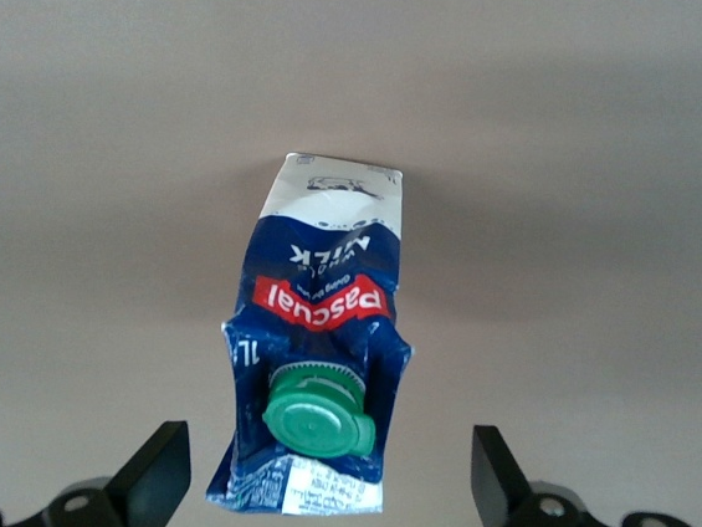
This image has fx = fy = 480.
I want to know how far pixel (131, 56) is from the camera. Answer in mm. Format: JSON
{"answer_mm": 284}
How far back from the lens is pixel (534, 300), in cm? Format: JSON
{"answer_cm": 35}
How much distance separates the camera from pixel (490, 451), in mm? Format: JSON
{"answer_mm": 128}
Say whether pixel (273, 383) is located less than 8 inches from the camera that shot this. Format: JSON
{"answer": true}
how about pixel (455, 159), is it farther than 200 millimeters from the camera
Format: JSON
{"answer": true}
